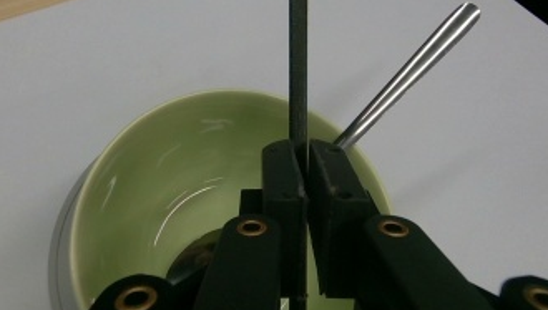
1. How far off is the point at (x=112, y=125) from whoever took this picture? Give it in meters. Answer in a sentence.
It's 0.215 meters away.
2. Taking depth into account, what's the distance between the point at (x=7, y=155) and the point at (x=7, y=38)? Give it in meters. Tell me briefly.
Roughly 0.085 meters.
3. Could you estimate how far the point at (x=384, y=150) is from the camera? Give it in meters. Answer in a sentence.
That's 0.253 meters.
4. Please determine how far apart the point at (x=384, y=150) and the point at (x=40, y=62) are. Give it in meters. Tell me briefly.
approx 0.234 meters
5. The point at (x=203, y=108) and the point at (x=7, y=155): which is further from the camera? Answer in a sentence.
It's the point at (x=7, y=155).
6. What depth does the camera see the point at (x=40, y=62) at? Give it in meters. Answer in a sentence.
The depth is 0.224 meters.
7. Seen from the camera, which is farther off, the point at (x=450, y=82) or the point at (x=7, y=38)? Tell me briefly.
The point at (x=450, y=82), I'd say.
8. need distance the point at (x=450, y=82) to the point at (x=112, y=125)
Give it in meters. Tell me briefly.
roughly 0.264 meters
